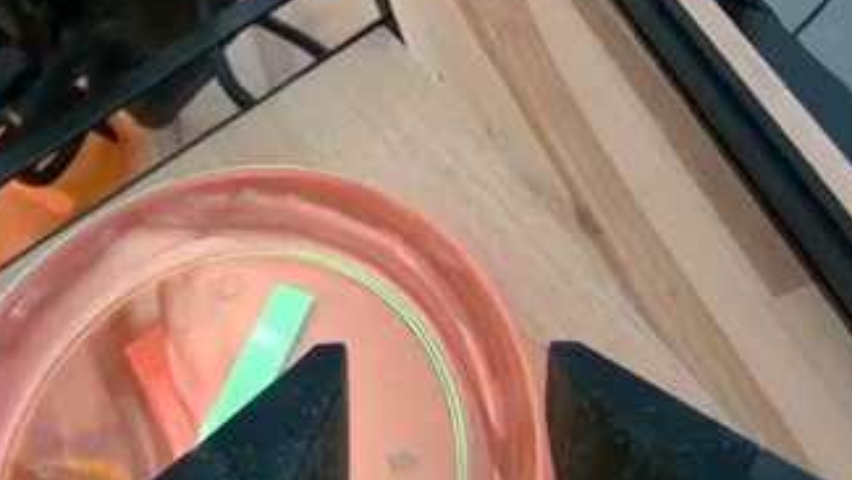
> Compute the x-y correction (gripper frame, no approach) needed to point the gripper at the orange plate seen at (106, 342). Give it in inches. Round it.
Left: 3 in, down: 2 in.
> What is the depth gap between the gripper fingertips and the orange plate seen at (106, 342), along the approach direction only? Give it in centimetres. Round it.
10 cm.
